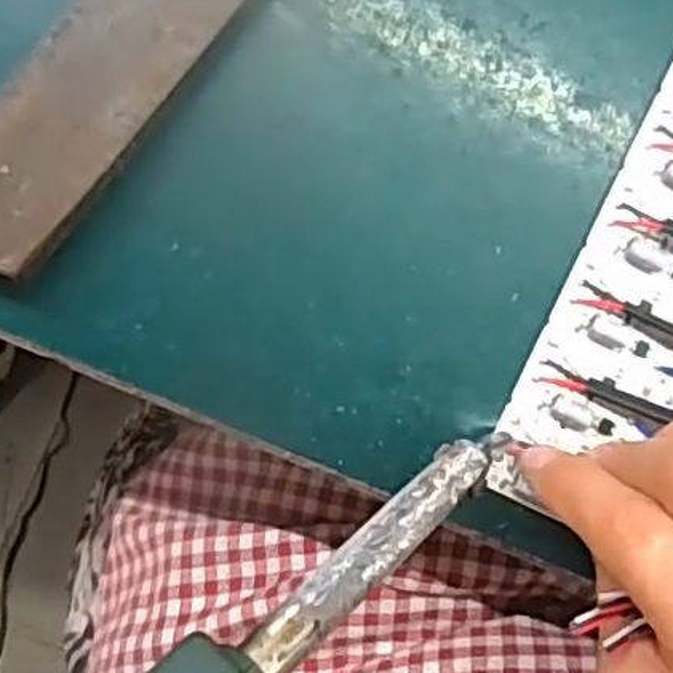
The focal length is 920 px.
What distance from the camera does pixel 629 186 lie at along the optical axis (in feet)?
0.881

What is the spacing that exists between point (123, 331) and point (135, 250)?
0.077 feet

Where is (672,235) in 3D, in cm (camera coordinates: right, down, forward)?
(10.0, -3.0, 27.0)

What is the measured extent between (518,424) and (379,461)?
0.042 m

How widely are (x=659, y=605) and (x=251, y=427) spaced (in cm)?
12.0

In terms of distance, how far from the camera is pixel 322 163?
0.873 feet

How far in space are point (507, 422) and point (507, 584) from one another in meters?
0.097

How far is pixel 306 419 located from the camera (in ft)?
0.879

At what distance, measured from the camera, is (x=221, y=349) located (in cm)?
26.6

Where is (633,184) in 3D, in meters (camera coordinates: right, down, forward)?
(0.088, -0.045, 0.269)

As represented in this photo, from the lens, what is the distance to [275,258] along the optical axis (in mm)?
266

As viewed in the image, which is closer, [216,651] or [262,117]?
[216,651]

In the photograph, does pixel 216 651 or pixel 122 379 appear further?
pixel 122 379

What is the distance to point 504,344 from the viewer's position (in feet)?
0.885

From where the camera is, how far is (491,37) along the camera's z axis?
268mm

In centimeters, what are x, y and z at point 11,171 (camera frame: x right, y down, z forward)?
(-8.4, -4.3, 24.4)

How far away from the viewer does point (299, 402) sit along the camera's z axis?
0.878 feet

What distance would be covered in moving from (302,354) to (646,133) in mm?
120

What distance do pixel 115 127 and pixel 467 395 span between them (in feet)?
0.404

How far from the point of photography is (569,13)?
0.269m
